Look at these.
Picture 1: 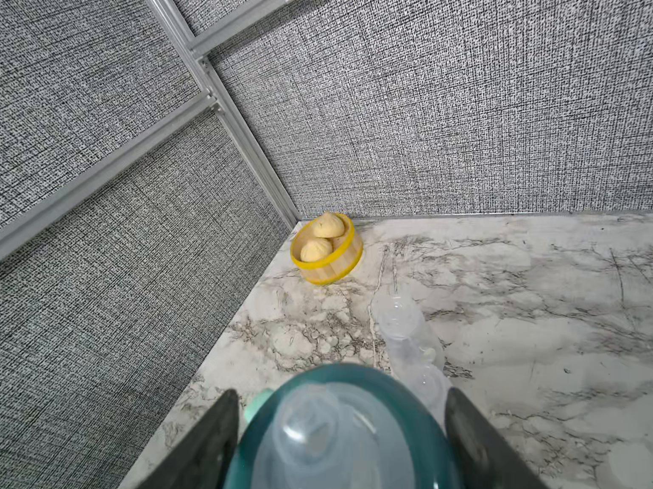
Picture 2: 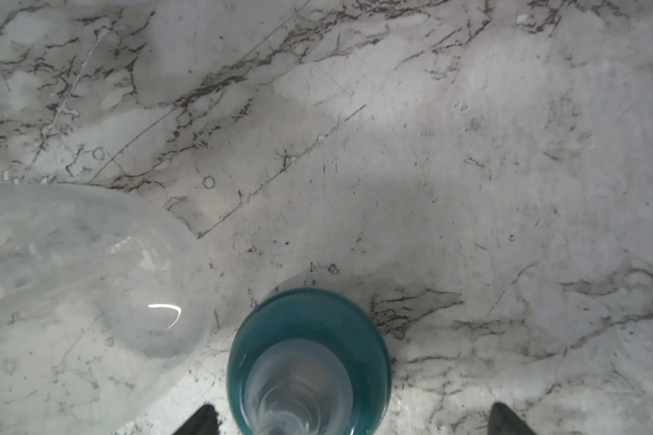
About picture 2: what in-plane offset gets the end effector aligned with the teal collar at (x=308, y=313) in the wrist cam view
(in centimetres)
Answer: 1.8 cm left and 1.3 cm up should do it.
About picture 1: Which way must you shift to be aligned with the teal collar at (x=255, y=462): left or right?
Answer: Left, that's it.
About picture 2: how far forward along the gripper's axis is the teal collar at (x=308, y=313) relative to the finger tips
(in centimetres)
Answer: That'd be 3.4 cm.
